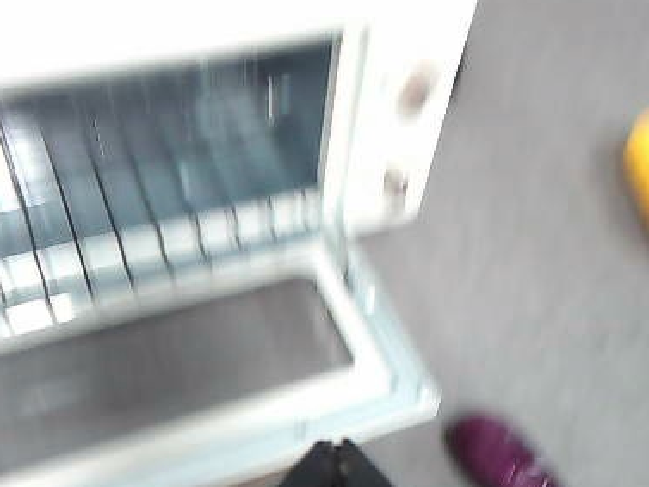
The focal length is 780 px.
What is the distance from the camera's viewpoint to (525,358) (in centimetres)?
53.2

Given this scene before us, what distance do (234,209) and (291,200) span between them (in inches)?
1.55

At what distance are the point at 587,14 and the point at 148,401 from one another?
569 mm

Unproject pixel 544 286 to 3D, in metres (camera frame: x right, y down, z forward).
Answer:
(0.162, 0.032, 0.572)

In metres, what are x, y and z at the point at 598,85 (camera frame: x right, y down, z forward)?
(0.247, -0.142, 0.719)

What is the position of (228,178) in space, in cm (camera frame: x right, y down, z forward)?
(-6.9, -4.7, 56.5)

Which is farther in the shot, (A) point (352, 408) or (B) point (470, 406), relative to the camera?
(B) point (470, 406)

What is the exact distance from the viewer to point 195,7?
0.406m

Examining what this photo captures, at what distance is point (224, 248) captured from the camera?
528 millimetres

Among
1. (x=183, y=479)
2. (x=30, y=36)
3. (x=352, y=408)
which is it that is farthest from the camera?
(x=352, y=408)

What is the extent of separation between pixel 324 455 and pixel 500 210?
1.695 ft

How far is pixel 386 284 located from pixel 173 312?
15.2 cm

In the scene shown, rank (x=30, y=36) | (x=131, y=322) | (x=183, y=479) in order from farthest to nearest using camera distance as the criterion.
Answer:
(x=131, y=322), (x=183, y=479), (x=30, y=36)

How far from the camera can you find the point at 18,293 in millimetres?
483

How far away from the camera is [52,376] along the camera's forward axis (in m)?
0.498

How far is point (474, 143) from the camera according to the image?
0.660 m

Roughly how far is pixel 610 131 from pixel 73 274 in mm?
460

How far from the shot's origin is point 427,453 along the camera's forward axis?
0.482 m

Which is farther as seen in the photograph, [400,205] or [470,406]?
[400,205]

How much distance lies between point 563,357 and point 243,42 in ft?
0.993

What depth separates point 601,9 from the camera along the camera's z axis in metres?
0.790

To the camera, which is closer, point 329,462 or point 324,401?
point 329,462

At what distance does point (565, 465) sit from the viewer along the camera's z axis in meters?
0.484
